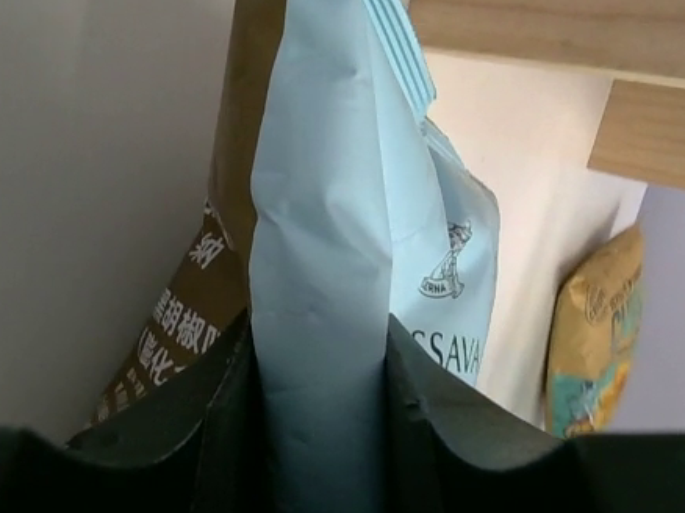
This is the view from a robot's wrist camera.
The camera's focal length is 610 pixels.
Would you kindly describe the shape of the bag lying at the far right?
A puffy, elongated pillow shape
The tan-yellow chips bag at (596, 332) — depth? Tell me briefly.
Roughly 0.652 m from the viewpoint.
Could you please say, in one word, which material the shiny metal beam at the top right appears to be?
Wood
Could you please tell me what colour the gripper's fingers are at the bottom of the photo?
The gripper's fingers are black.
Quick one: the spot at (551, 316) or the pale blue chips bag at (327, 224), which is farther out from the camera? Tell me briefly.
The spot at (551, 316) is further away.
